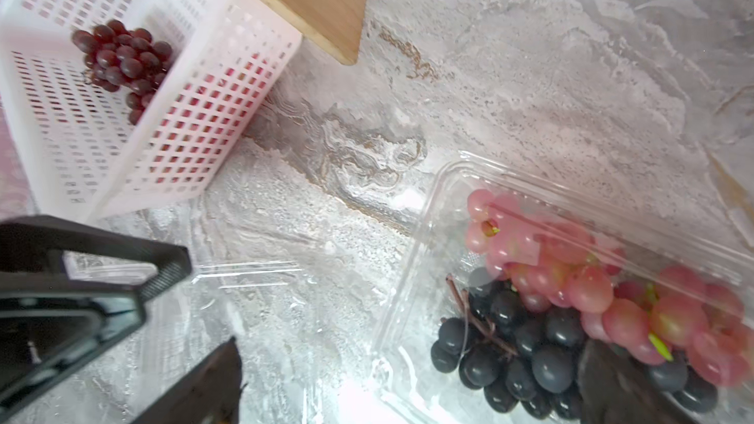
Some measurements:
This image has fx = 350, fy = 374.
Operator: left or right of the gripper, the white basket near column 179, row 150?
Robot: left
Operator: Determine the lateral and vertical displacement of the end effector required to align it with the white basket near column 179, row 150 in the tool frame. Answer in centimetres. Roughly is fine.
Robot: 19 cm to the left, 3 cm down
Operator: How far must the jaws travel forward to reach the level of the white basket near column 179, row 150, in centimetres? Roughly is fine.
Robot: 19 cm
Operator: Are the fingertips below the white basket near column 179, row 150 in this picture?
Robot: yes
